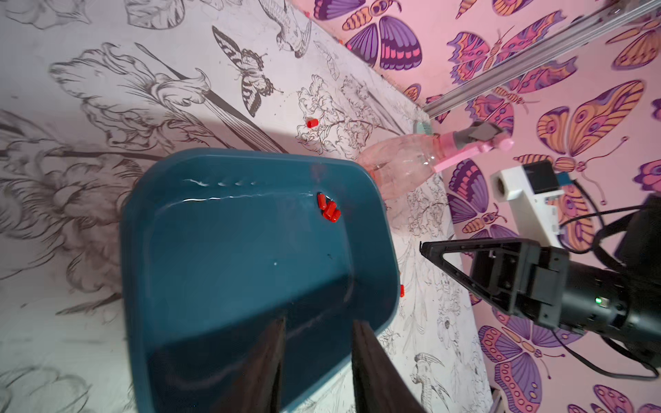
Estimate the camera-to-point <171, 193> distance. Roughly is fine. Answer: 7 in
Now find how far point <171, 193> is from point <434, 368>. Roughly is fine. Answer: 19 in
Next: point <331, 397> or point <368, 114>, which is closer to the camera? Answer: point <331, 397>
